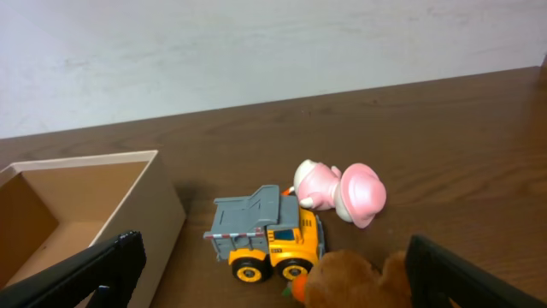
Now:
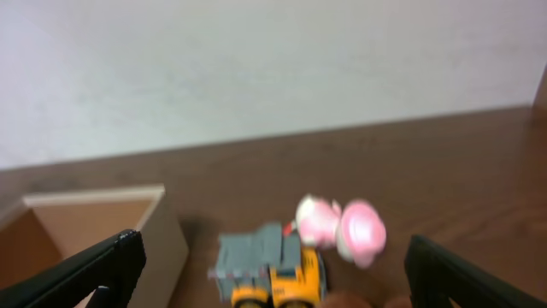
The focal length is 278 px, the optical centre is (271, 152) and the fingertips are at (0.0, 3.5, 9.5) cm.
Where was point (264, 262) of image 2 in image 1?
[261, 223]
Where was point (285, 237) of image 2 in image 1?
[282, 199]
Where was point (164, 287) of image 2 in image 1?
[161, 250]
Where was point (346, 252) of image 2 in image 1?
[345, 213]
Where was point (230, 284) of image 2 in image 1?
[227, 245]
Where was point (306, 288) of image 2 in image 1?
[304, 247]
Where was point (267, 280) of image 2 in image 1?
[264, 240]
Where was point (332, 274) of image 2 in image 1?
[330, 233]
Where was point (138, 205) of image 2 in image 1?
[131, 167]
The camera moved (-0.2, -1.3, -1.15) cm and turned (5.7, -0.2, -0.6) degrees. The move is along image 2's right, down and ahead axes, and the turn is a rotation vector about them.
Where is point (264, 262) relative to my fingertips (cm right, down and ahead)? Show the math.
Same point in image 1: (261, 223)
Lens distortion: small
With the camera's turn undone = (261, 223) rotated by (-5.7, 0.2, 0.6) degrees = (261, 253)
Shift in y = 253 - 262 = -9 px, too small to triangulate
Estimated depth ≈ 23.3 cm
Right of the camera = (x - centre x) * depth / focal length = (264 - 271) * 23.3 / 278 = -0.6 cm
Down from the camera = (y - centre y) * depth / focal length = (262 - 152) * 23.3 / 278 = 9.2 cm
Offset = (right, down, depth) - fingertips = (-0.6, 9.2, 23.3) - (0.0, 3.5, 9.5) = (-0.6, 5.7, 13.8) cm
Between the fingers? no
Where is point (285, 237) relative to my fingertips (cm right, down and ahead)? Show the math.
Same point in image 1: (282, 199)
Lens distortion: small
With the camera's turn undone = (282, 199) rotated by (-5.7, 0.2, 0.6) degrees = (283, 228)
Shift in y = 228 - 237 = -9 px, too small to triangulate
Estimated depth ≈ 26.3 cm
Right of the camera = (x - centre x) * depth / focal length = (285 - 271) * 26.3 / 278 = 1.3 cm
Down from the camera = (y - centre y) * depth / focal length = (237 - 152) * 26.3 / 278 = 8.0 cm
Offset = (right, down, depth) - fingertips = (1.3, 8.0, 26.3) - (0.0, 3.5, 9.5) = (1.3, 4.5, 16.8) cm
Between the fingers? no
